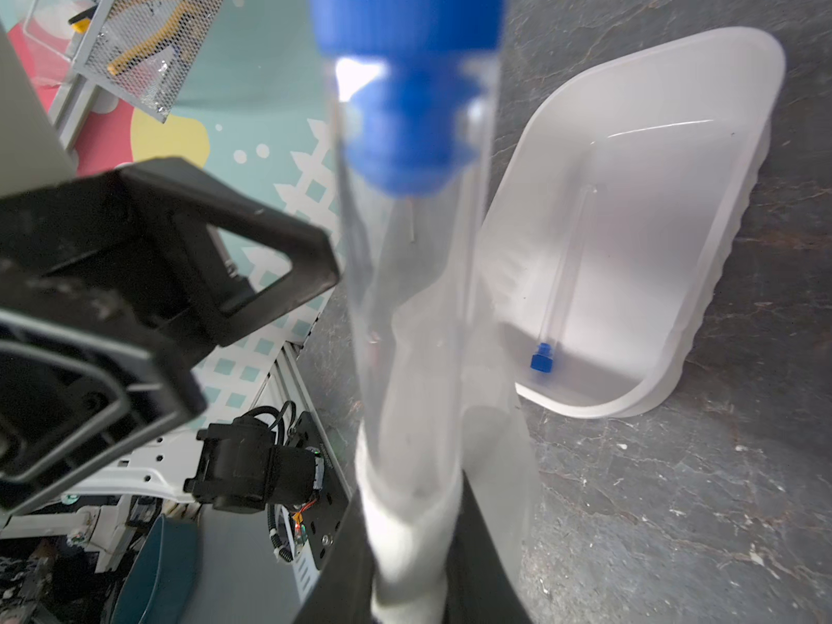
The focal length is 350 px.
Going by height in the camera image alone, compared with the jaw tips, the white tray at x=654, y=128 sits higher.
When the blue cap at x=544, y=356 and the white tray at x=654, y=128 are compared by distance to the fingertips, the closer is the blue cap.
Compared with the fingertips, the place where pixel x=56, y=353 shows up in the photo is higher.
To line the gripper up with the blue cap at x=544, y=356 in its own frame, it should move 11.0 cm right and 7.5 cm down.
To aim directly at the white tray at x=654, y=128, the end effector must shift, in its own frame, up.
